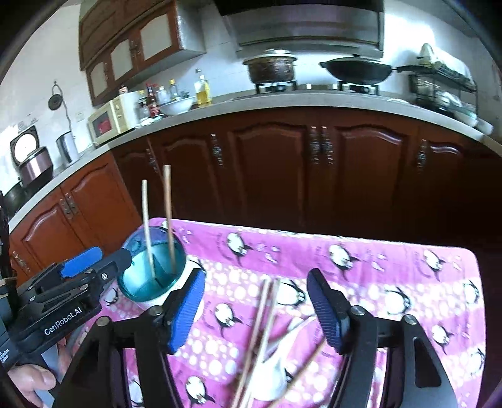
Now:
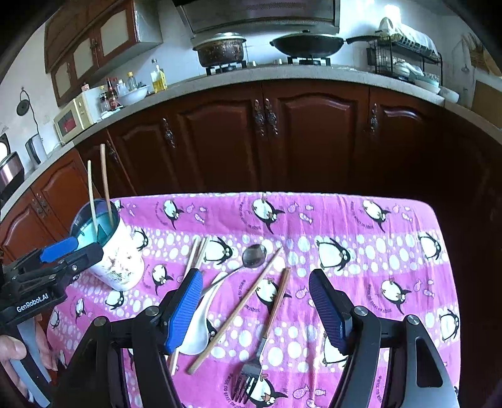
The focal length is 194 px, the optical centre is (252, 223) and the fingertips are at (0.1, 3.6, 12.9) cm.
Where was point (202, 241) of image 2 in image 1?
[273, 283]
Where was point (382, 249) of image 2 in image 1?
[436, 296]
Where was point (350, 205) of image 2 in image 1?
[414, 255]
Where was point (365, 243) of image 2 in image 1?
[423, 292]
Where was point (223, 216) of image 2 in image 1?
[297, 258]
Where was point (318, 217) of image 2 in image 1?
[388, 267]
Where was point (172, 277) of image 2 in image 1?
[240, 320]
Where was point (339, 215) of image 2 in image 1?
[405, 264]
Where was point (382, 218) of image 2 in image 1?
[440, 268]
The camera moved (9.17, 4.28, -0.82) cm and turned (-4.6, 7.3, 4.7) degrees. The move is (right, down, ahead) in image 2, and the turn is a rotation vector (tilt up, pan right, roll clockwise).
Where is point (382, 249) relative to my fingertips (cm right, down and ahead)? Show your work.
Same point in image 1: (436, 296)
Lens distortion: too large to triangulate
Depth by eye ≈ 25.8 cm
Right of the camera ≈ 20.8 cm
Down from the camera ≈ 4.1 cm
Offset = (right, down, depth) - fingertips = (20.8, 4.1, 25.8) - (0.1, 3.6, 12.9) = (20.7, 0.5, 12.9) cm
Between the fingers? no
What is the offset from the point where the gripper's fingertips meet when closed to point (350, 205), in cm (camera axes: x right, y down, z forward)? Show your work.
Same point in image 1: (414, 255)
Lens distortion: too large to triangulate
Depth by eye ≈ 29.6 cm
Right of the camera ≈ 16.4 cm
Down from the camera ≈ -3.0 cm
Offset = (right, down, depth) - fingertips = (16.4, -3.0, 29.6) - (0.1, 3.6, 12.9) = (16.3, -6.6, 16.7) cm
Between the fingers? no
